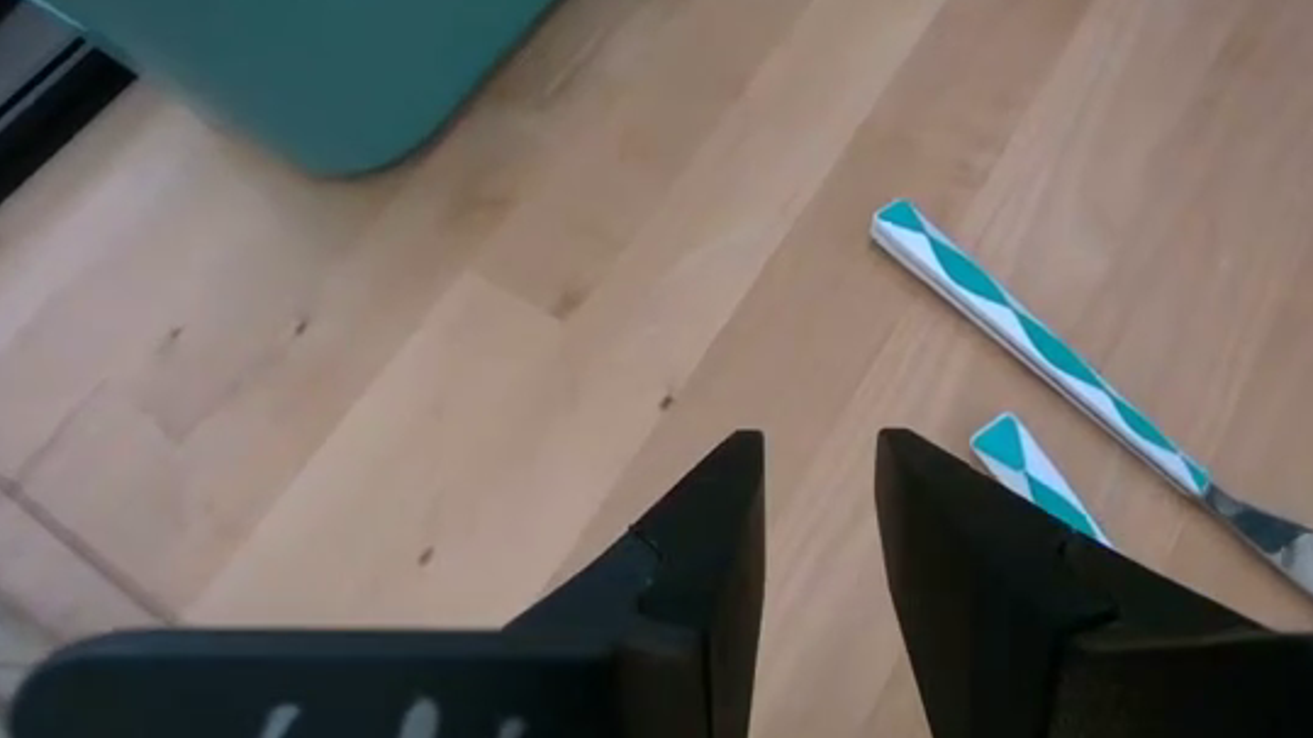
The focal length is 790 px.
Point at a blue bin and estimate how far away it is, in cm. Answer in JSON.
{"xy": [332, 64], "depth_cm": 24.7}
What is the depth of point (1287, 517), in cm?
20.5
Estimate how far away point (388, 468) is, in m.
0.249
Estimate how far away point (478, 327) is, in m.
0.266
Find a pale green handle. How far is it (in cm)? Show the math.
Location: (912, 239)
Edge pixels: (880, 210), (1199, 497)
Apparent span = √((1199 − 880)² + (497 − 210)²) = 429 px
Physical span ≈ 12.0 cm
Distance from the camera = focal length × physical span ÷ apparent span = 790 × 12.0 ÷ 429 = 22.1 cm
